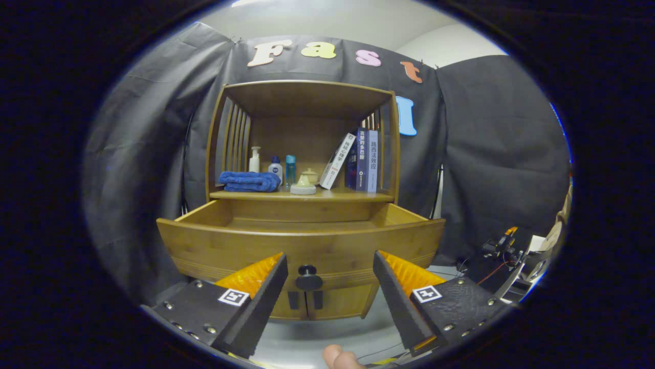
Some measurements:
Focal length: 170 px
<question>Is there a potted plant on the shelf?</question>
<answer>No, there is no potted plant on the shelf.</answer>
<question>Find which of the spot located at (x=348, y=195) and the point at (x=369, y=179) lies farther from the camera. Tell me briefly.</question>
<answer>The point at (x=369, y=179) is further away.</answer>
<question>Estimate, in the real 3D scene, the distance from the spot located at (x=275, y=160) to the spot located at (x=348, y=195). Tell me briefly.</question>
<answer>It comes to 37.6cm.</answer>
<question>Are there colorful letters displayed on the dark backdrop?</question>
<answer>Yes, colorful letters are displayed on the dark backdrop.</answer>
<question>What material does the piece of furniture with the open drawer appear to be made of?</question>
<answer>Wood</answer>
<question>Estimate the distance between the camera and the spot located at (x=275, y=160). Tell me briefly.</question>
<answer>Close to 67.1cm.</answer>
